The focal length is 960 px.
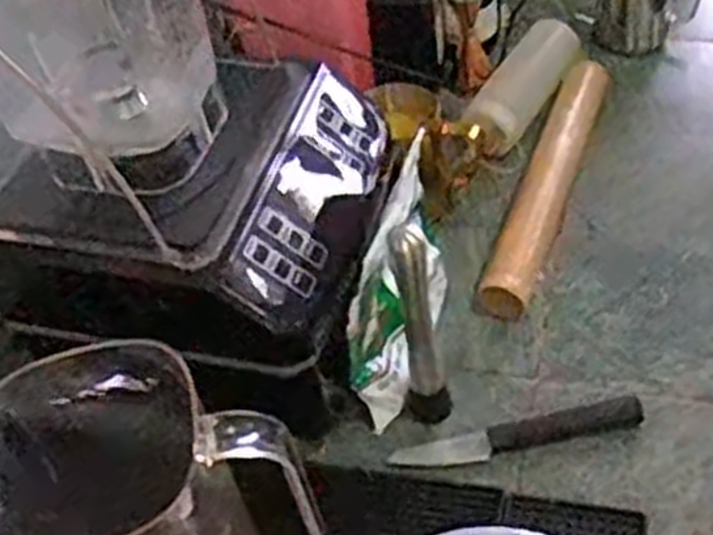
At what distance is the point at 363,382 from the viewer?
28.19 inches

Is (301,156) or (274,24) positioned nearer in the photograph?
(301,156)

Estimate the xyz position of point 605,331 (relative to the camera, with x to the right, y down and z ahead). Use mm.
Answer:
(206, 53, 782)

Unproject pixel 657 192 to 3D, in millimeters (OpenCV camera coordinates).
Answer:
(276, -67, 853)

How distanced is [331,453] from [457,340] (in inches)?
5.33

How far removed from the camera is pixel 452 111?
98.2cm

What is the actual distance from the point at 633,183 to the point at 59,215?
1.621 ft

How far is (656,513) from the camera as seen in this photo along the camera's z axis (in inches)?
26.65

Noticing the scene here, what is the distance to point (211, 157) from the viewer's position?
2.221 ft

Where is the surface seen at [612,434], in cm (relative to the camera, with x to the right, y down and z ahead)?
(19.2, 12.5, 71.2)

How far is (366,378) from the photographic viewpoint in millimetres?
723

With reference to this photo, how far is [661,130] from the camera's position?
0.896 meters

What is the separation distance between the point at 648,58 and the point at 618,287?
0.316m

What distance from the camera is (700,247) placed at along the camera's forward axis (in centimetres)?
81.8

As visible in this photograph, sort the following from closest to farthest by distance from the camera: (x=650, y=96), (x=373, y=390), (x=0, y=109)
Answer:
(x=0, y=109)
(x=373, y=390)
(x=650, y=96)

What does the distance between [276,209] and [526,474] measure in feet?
0.859

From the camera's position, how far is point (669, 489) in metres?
0.687

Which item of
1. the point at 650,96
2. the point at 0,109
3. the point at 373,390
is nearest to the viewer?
the point at 0,109

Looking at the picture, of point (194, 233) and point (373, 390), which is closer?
point (194, 233)

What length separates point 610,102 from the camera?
36.57 inches

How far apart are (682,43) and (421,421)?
524 mm

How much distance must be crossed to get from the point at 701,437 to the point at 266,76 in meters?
0.423

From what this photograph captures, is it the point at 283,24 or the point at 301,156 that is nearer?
the point at 301,156
